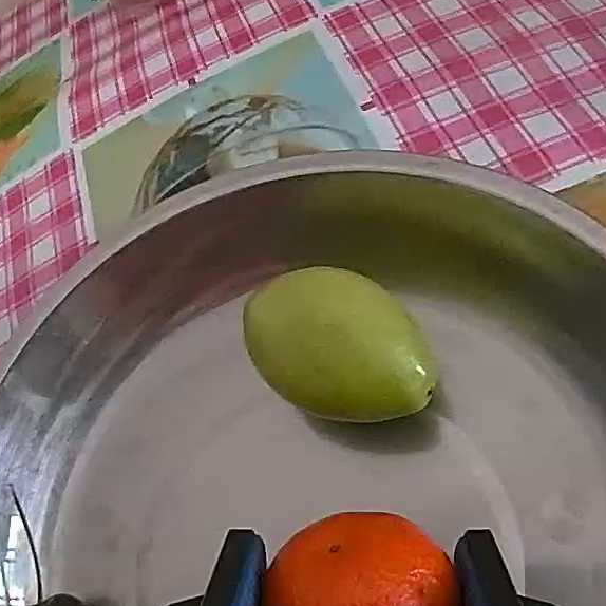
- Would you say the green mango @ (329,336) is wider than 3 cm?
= Yes.
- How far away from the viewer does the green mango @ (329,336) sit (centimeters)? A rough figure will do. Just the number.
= 16
